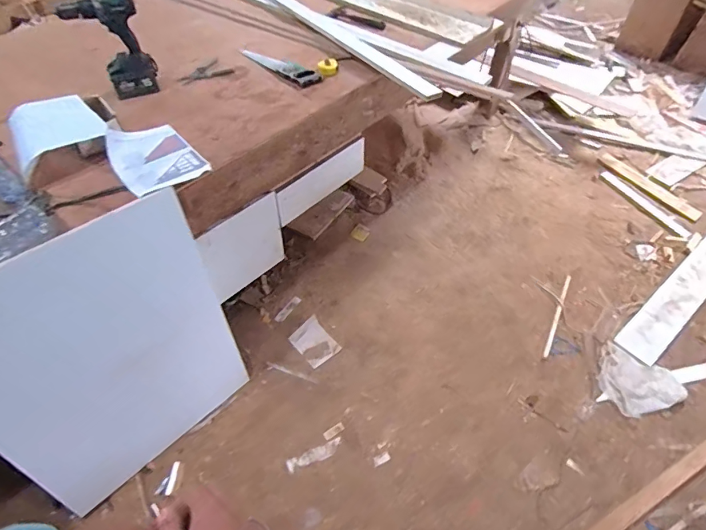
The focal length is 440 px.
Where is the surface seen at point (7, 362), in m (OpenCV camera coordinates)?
(-0.842, 0.236, 1.063)

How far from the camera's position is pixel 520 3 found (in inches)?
83.01

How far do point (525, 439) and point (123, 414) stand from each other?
4.354ft

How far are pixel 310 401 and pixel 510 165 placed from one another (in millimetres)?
1713

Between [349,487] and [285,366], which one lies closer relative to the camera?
[349,487]

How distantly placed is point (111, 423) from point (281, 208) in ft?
2.833

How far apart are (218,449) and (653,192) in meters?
2.447

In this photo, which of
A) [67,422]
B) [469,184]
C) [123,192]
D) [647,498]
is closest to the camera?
[123,192]

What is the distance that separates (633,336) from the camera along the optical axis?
5.819ft

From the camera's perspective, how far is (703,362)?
1.693 m

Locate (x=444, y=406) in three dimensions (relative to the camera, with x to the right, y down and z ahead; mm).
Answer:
(332, 510, 1580)

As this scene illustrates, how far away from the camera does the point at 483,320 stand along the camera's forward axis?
183.8 cm

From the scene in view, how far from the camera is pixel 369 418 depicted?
153.7 centimetres

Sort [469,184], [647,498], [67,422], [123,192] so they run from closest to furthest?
[123,192], [67,422], [647,498], [469,184]

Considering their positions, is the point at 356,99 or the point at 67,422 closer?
the point at 67,422

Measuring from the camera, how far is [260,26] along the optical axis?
5.743ft

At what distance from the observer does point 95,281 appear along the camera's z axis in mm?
1138

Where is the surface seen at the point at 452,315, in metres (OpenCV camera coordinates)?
(0.423, 0.212, 1.849)

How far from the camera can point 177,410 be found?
1476mm

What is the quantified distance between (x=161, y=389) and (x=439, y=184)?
1654mm

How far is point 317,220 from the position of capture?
2.109 metres

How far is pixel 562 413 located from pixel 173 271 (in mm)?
1427
